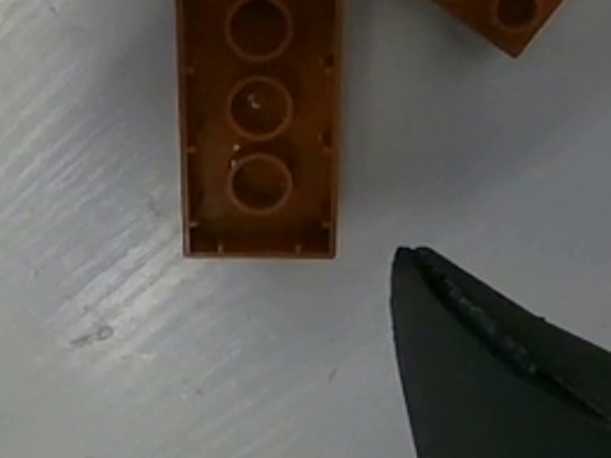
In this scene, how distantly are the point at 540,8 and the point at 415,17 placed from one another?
2.4 centimetres

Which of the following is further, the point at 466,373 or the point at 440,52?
the point at 440,52

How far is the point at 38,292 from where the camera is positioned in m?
0.20

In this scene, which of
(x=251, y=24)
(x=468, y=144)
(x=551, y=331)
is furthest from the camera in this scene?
(x=468, y=144)

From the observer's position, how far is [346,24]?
182 millimetres

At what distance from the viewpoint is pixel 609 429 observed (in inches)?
3.16

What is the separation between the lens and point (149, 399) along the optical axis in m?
0.22

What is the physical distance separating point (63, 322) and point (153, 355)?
0.02 metres

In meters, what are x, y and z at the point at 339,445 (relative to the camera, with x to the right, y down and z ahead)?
(0.007, 0.052, 0.225)

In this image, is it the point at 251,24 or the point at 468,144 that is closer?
the point at 251,24

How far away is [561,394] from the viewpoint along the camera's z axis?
9.0 centimetres

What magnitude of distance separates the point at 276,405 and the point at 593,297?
7.6cm

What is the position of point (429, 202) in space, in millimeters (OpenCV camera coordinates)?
(26, -6, 199)

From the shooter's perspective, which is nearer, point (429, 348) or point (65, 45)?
point (429, 348)

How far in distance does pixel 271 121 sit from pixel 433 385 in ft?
0.24

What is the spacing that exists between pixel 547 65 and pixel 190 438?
119mm

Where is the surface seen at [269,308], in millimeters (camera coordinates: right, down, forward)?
(-9, 18, 209)

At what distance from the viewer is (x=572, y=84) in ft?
0.62

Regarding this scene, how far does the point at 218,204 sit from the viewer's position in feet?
0.62

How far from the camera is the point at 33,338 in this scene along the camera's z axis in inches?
8.28

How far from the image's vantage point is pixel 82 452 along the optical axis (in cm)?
22.4

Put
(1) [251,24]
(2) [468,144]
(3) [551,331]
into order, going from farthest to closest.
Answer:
(2) [468,144] → (1) [251,24] → (3) [551,331]

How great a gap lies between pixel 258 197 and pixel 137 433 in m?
0.07
